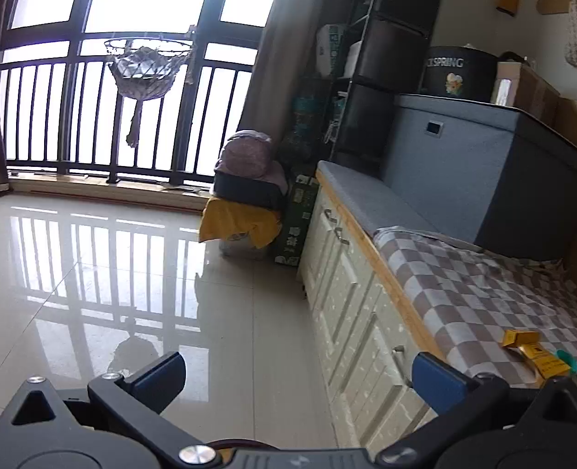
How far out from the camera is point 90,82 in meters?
1.774

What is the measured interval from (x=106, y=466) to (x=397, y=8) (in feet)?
5.125

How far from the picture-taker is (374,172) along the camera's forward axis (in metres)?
1.398

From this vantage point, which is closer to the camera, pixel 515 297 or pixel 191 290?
pixel 515 297

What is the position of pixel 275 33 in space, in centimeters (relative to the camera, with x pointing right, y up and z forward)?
(-7.7, 111.4, 165.7)

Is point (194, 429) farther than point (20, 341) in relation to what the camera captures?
No

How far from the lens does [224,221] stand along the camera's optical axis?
59.13 inches

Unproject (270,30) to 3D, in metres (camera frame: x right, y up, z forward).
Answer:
(-0.105, 1.135, 1.654)

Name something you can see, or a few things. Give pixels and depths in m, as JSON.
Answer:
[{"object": "floor", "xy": [92, 271], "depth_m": 1.295}]

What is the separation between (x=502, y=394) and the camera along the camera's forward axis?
7.4 centimetres

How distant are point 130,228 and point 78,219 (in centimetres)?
34.7

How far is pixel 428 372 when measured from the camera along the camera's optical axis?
11.6cm

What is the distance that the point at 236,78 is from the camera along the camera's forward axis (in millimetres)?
1881

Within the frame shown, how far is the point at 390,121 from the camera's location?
132.4 cm

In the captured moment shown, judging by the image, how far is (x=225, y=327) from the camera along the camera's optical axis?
1174mm

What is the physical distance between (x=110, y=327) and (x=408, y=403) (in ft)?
3.169

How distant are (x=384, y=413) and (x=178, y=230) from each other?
5.033ft

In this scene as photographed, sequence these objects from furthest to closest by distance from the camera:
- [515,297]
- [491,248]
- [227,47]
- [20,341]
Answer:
[227,47]
[20,341]
[491,248]
[515,297]
